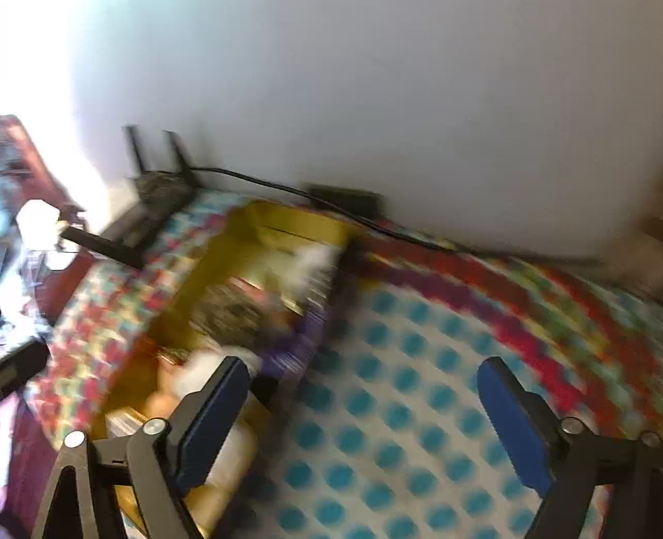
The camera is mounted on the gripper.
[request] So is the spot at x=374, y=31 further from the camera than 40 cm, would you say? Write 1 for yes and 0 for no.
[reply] 0
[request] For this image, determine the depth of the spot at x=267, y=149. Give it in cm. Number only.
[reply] 36.5
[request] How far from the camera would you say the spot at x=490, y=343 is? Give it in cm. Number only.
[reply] 25.4
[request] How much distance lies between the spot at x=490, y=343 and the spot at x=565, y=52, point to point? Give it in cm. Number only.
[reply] 25.5
